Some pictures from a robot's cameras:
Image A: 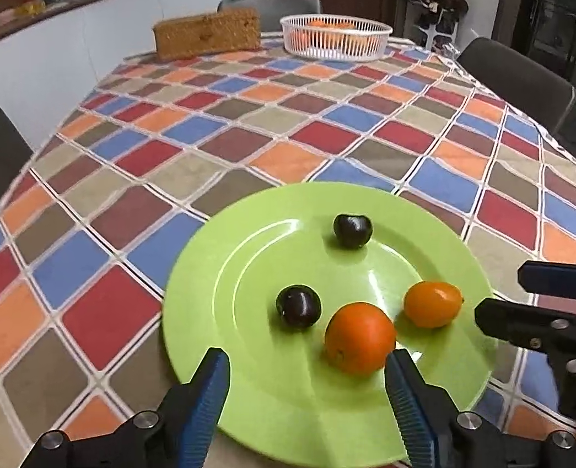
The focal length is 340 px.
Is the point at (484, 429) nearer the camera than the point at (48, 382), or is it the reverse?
The point at (484, 429)

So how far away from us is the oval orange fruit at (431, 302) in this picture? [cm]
19.0 cm

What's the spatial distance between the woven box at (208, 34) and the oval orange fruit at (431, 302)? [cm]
76.6 cm

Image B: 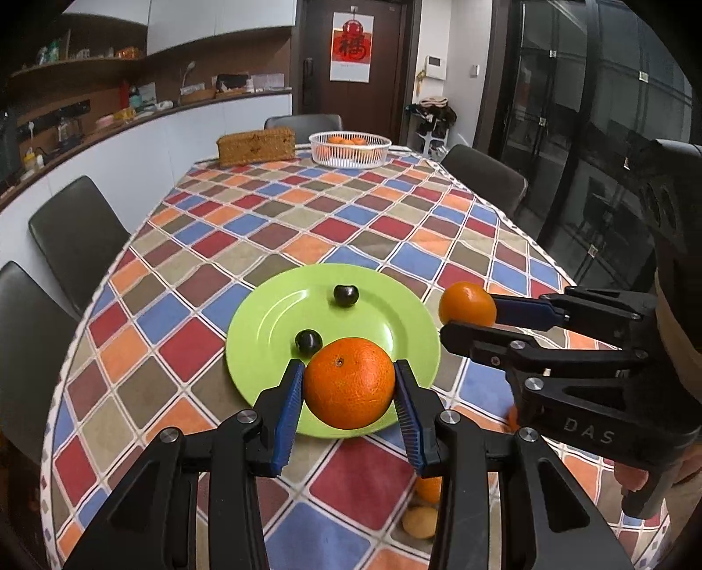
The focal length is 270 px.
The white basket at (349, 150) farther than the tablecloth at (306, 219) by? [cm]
24.0 cm

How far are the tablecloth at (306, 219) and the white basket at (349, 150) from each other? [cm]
38.9 cm

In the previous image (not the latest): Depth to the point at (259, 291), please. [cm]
22.5 cm

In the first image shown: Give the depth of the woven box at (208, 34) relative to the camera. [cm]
68.6 cm

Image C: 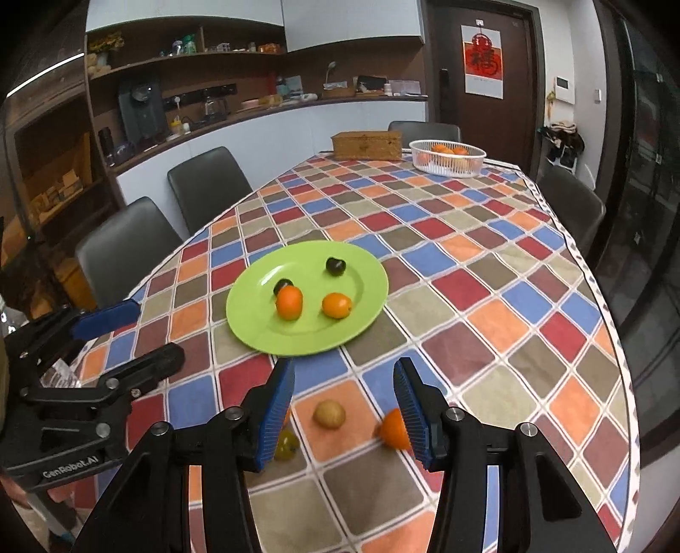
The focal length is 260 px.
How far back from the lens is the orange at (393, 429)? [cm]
19.1 cm

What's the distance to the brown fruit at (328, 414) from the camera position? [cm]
21.4 cm

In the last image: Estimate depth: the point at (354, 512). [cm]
16.0 cm

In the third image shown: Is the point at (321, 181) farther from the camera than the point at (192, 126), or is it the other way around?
The point at (192, 126)

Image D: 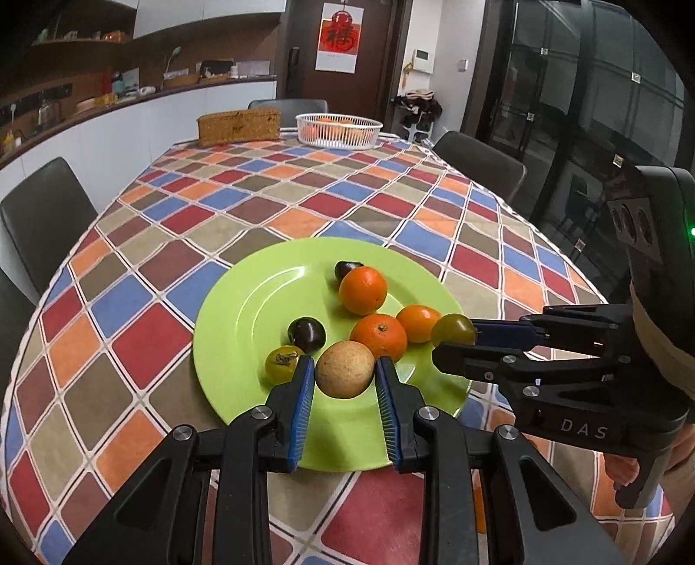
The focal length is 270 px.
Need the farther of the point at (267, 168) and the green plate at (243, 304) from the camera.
The point at (267, 168)

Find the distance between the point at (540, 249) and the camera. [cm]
39.6 cm

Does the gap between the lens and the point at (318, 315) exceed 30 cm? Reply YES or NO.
NO

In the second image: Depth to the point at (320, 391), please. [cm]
9.8 cm

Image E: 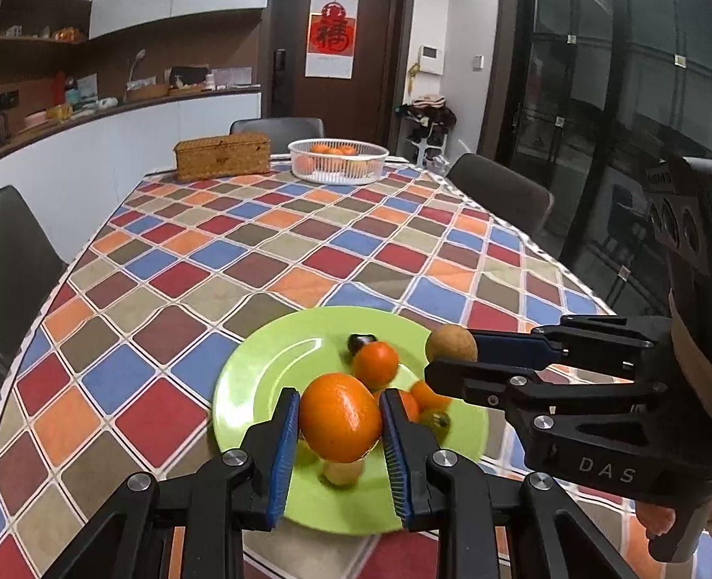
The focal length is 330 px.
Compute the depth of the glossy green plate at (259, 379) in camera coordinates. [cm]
25.4 cm

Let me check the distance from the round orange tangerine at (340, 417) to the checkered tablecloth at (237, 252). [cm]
39.4 cm

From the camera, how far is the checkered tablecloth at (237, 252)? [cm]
44.8 cm

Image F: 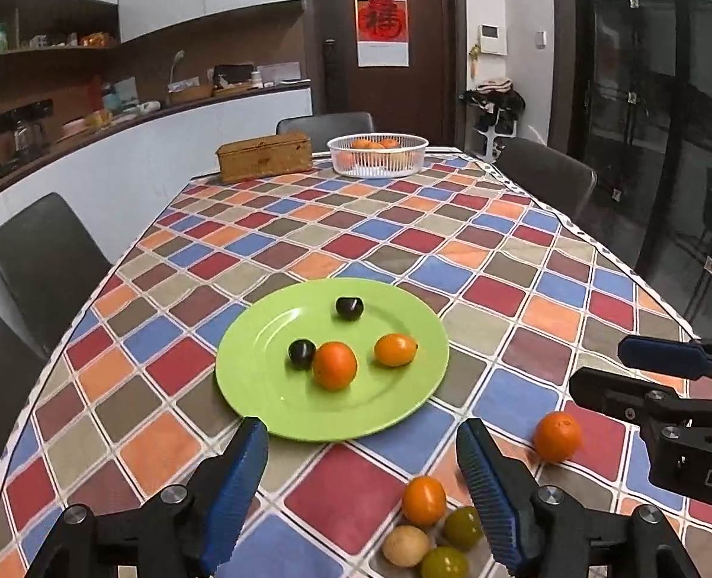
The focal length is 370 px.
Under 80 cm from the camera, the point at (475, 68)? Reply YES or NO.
NO

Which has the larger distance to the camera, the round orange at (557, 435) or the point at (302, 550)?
The round orange at (557, 435)

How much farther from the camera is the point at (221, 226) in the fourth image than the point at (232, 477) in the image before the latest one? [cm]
24.8 cm

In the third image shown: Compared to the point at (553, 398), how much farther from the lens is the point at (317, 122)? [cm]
153.5 cm

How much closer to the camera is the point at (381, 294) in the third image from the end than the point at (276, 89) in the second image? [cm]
119.4 cm

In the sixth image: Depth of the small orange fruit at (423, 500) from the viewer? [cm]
19.7 cm

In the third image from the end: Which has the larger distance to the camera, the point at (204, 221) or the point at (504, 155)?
The point at (504, 155)

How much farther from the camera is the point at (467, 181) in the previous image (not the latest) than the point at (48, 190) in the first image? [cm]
48.6 cm

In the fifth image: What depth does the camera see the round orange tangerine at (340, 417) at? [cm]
10.3 cm

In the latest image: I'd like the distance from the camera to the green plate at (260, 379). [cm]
31.8 cm

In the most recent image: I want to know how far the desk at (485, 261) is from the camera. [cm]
49.6 cm

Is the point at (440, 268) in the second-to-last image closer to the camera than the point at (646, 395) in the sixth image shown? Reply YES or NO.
NO

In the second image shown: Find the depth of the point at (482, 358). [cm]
11.4 cm

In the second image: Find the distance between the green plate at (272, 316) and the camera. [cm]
29.5 cm

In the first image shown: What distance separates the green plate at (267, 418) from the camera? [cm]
15.5 cm

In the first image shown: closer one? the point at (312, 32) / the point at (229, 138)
The point at (229, 138)

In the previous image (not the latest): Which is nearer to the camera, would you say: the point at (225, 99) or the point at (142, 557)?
The point at (142, 557)

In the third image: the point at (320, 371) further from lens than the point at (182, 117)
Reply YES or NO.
NO

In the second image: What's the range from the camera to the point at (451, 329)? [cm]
13.0 cm

